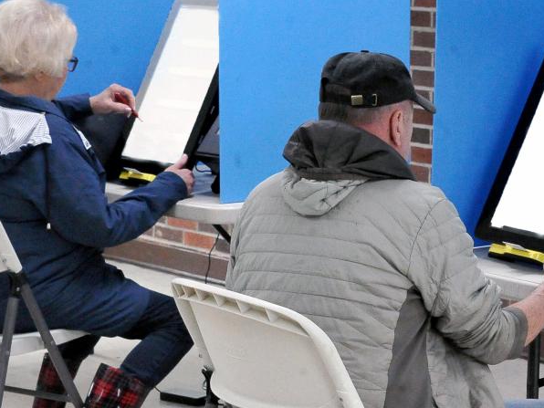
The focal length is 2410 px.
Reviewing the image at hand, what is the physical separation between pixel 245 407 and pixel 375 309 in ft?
0.90

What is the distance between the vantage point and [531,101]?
4941mm

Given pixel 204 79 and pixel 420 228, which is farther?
pixel 204 79

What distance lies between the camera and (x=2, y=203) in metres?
5.41

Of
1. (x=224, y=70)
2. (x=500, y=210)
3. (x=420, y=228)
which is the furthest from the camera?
(x=224, y=70)

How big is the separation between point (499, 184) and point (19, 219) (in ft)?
3.83

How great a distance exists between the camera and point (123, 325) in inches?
224

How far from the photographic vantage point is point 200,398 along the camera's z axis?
6.90m

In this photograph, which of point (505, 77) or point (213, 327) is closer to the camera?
point (213, 327)

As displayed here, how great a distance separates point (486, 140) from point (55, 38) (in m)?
1.16

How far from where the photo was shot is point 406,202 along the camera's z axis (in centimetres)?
363

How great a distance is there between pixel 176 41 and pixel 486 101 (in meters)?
1.83

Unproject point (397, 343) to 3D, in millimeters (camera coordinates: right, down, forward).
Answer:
(188, 209, 3608)

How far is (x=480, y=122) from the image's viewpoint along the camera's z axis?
4.94 meters

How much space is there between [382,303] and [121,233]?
1995 mm

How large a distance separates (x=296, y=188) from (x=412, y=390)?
364 millimetres

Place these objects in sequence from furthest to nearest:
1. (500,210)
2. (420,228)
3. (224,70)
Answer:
(224,70) > (500,210) > (420,228)

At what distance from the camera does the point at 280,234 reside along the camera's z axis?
12.3 feet

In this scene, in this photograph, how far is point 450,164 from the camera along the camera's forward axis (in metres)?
4.92

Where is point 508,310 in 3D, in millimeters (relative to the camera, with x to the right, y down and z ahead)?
(387, 174, 3935)

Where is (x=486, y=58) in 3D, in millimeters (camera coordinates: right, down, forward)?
(438, -296, 4916)

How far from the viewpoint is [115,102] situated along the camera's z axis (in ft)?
20.9

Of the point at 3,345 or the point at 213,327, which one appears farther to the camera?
the point at 3,345
